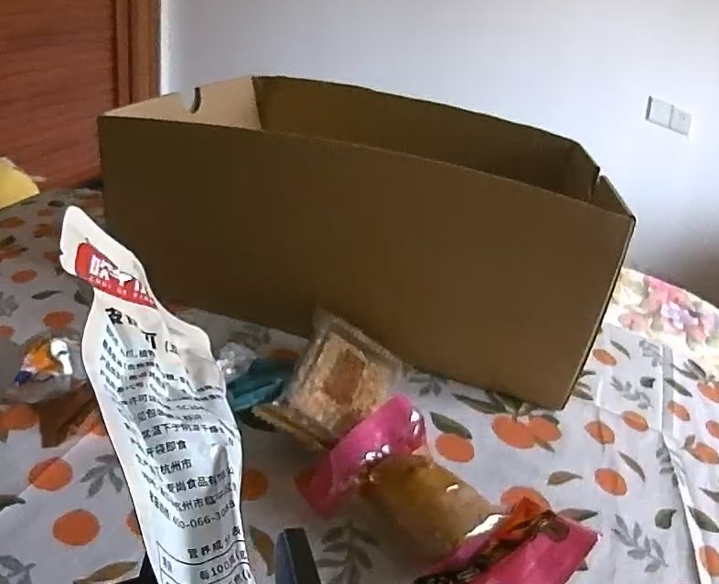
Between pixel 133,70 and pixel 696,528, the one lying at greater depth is pixel 133,70.
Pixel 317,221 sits 30 cm from the camera.
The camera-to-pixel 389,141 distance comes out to 50 cm.
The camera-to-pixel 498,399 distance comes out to 31 cm.
